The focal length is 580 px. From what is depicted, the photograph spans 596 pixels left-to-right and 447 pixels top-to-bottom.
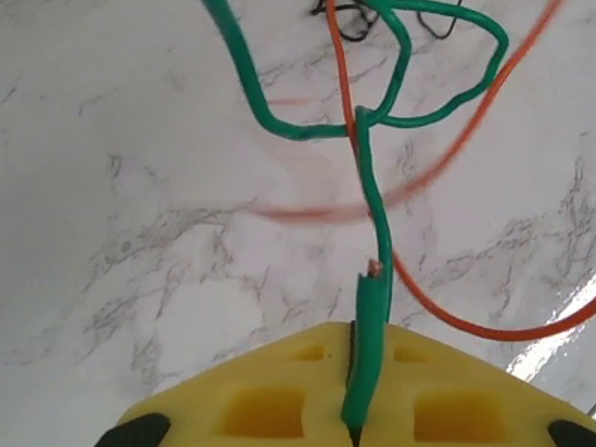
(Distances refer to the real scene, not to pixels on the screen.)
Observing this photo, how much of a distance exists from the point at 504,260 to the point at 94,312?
221 millimetres

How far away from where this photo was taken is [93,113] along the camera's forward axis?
327 millimetres

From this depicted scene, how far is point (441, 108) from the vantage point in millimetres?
329

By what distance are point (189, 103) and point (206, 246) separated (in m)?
0.081

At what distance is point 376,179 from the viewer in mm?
324

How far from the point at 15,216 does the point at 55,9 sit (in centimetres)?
11.9

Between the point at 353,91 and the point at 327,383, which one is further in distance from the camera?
the point at 353,91

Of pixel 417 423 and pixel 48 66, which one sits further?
pixel 48 66

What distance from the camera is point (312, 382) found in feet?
0.245

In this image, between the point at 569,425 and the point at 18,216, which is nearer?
the point at 569,425

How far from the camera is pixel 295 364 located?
0.078 m

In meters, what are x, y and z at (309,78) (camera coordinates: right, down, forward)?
(0.007, -0.084, 0.331)

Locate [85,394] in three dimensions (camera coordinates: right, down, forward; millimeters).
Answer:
(-105, 85, 309)

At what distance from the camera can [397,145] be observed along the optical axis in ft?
1.072

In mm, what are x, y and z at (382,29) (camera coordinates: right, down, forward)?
(50, -116, 335)

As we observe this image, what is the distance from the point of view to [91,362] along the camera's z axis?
1.021 feet

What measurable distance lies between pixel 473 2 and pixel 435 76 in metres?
0.056

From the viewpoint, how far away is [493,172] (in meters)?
0.325

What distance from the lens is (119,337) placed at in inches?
12.32

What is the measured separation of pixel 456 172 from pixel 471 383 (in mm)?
266

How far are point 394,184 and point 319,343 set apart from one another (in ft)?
0.813
